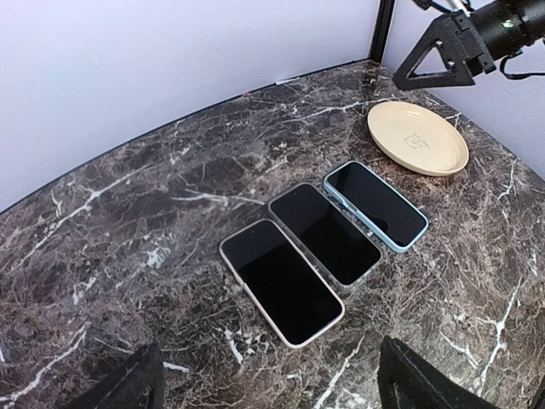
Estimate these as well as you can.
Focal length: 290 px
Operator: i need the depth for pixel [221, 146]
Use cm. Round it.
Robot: That's 46 centimetres.
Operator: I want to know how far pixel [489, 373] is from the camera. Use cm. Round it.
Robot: Looks like 23 centimetres.
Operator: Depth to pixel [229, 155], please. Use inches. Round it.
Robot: Somewhere near 18 inches.
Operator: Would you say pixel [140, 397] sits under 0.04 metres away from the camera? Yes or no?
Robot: No.
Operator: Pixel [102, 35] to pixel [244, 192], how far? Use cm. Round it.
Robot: Around 33 centimetres, point to point.
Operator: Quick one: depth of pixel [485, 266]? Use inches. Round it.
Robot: Somewhere near 13 inches.
